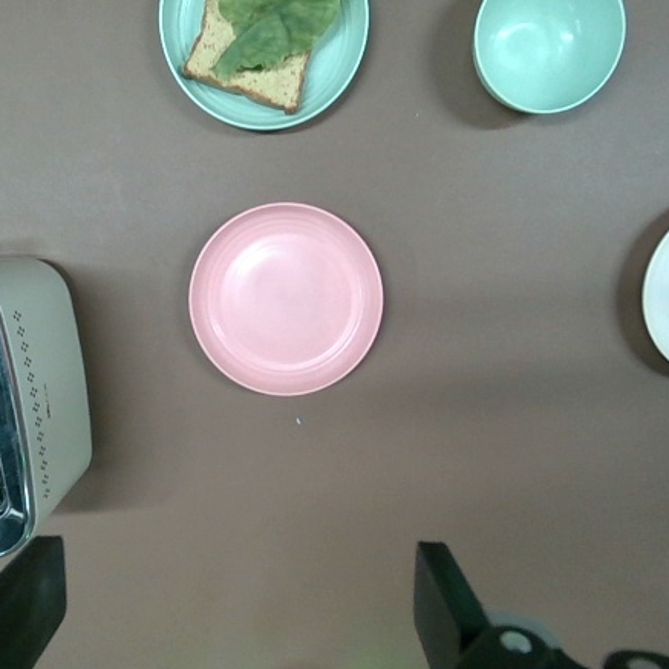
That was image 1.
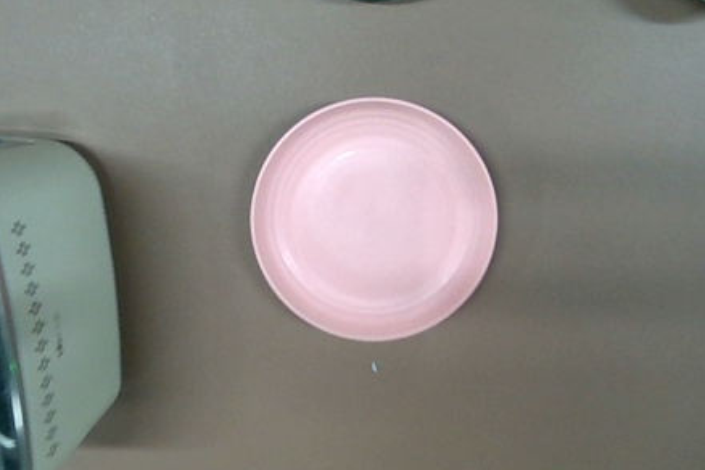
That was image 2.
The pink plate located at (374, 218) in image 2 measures 201 mm across.
